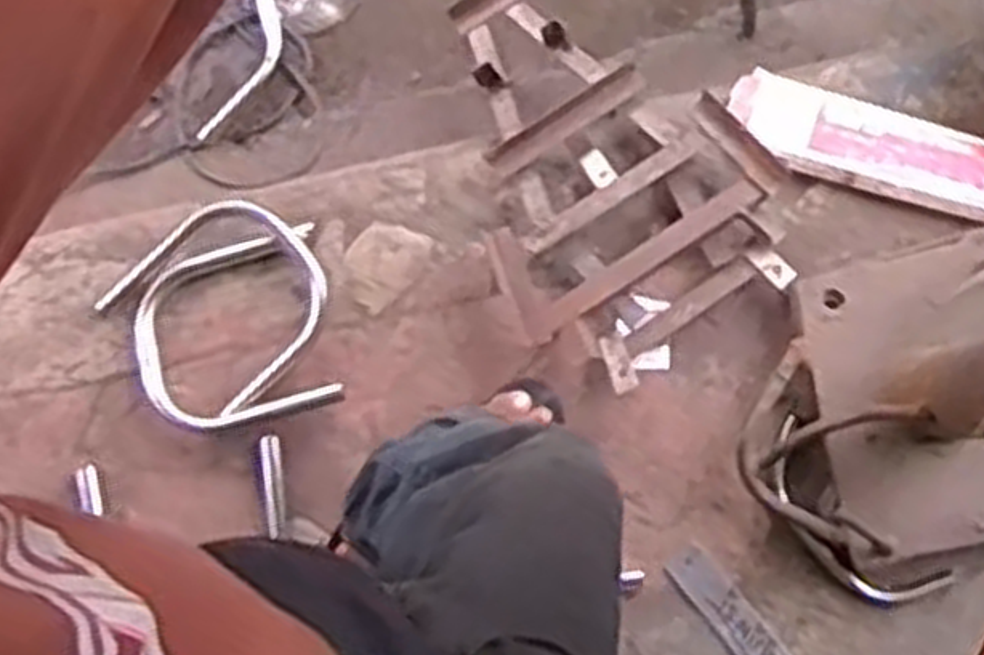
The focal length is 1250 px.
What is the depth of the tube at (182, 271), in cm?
135.5
